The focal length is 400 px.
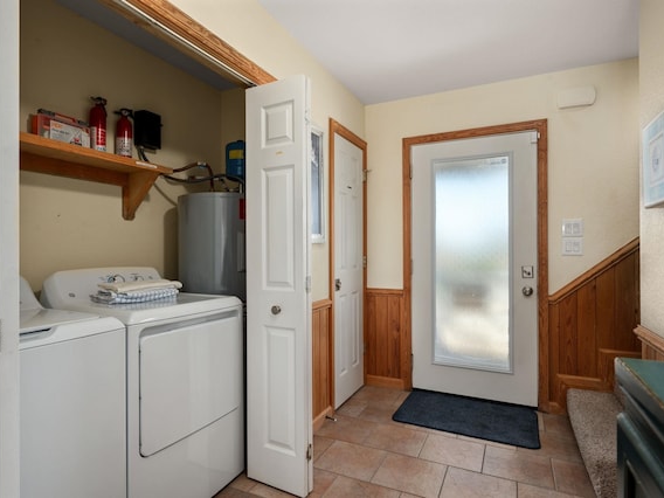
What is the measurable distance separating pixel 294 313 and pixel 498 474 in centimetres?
141

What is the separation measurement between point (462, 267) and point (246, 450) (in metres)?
2.08

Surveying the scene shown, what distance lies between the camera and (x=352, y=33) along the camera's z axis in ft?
7.95

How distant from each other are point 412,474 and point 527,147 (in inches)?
93.7

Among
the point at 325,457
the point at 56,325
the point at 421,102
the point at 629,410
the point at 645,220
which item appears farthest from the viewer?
the point at 421,102

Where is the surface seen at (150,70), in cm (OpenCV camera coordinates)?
(-115, -113, 252)

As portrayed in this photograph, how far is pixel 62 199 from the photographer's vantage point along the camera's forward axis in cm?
205

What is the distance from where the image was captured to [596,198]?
2.88 meters

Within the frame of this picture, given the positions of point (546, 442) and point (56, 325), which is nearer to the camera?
point (56, 325)

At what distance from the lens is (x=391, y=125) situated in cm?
352

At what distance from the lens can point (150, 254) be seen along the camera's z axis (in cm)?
252

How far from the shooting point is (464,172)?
10.6ft

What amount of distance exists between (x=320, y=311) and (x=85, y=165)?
1.66 metres

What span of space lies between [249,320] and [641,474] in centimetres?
170

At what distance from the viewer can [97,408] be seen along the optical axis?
1416mm

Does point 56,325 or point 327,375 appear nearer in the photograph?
point 56,325

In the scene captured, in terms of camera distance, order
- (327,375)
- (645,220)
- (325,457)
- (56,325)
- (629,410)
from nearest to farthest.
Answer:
(629,410), (56,325), (645,220), (325,457), (327,375)

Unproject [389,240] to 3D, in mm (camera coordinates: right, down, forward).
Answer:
(499, -76, 3513)

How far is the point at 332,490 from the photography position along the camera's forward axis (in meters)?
2.03

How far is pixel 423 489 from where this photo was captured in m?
2.05

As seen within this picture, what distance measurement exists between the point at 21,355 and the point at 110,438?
0.47m

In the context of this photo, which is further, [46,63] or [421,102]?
[421,102]

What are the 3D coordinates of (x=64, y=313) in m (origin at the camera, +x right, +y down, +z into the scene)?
(-1.06, 0.26, 1.57)
